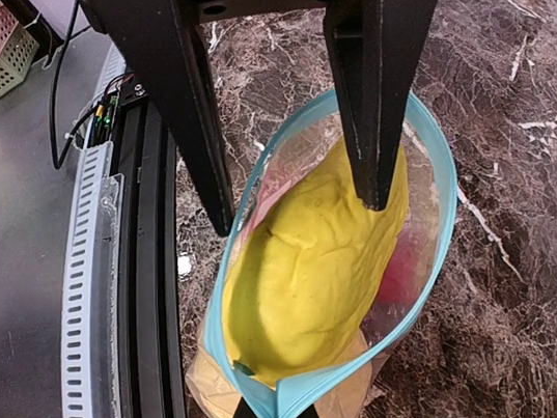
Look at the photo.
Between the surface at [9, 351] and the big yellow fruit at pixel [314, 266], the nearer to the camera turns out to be the big yellow fruit at pixel [314, 266].
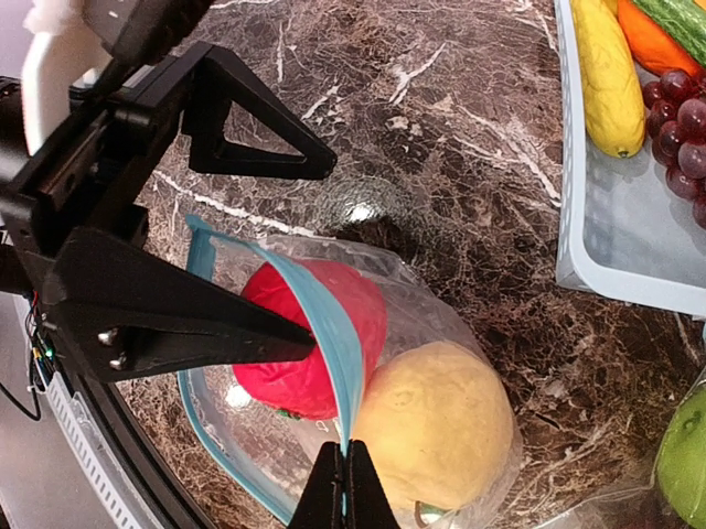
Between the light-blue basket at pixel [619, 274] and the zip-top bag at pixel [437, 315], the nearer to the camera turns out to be the light-blue basket.
